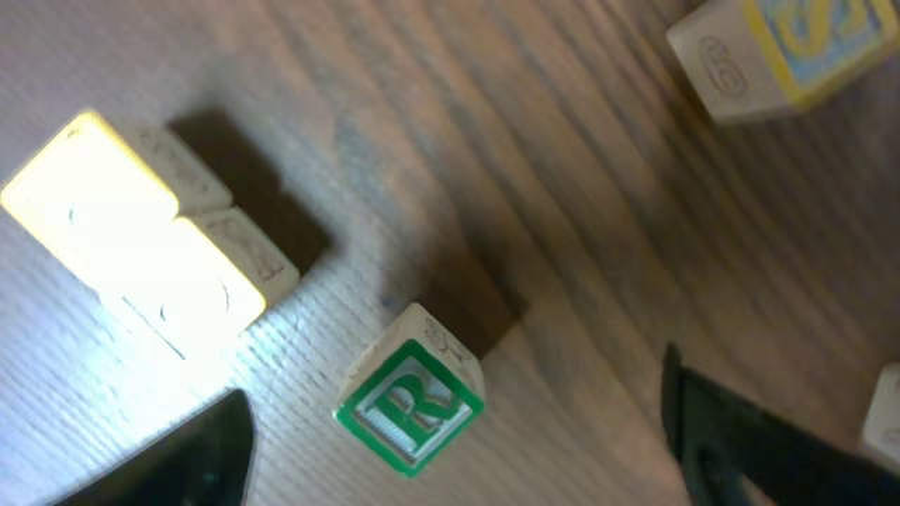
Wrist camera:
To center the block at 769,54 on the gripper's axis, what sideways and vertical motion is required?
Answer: 7.5 centimetres to the right, 6.9 centimetres up.
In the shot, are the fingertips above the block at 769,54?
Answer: No.
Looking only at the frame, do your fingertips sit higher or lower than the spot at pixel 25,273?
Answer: Lower.
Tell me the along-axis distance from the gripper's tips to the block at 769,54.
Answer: 4.2 centimetres.
